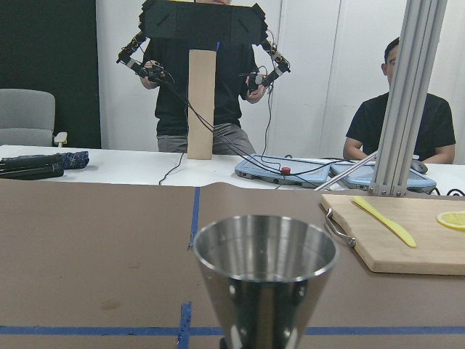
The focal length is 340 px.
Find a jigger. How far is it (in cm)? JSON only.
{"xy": [270, 307], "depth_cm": 14.2}
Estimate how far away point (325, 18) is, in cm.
240.7
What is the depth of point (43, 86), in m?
2.204
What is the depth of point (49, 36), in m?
2.130
